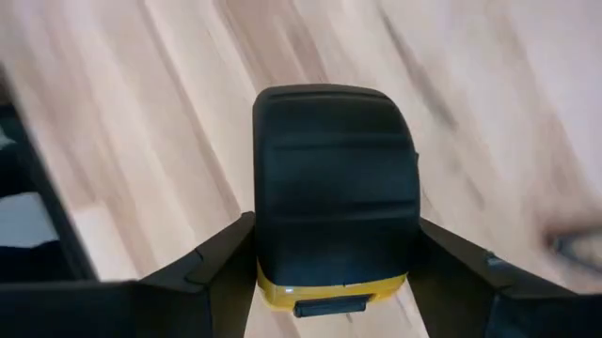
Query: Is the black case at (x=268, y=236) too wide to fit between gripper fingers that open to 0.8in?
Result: Yes.
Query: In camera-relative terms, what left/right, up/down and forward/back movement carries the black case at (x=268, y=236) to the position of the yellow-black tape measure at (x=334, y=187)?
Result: 0.7in right / 0.5in up / 0.0in forward.
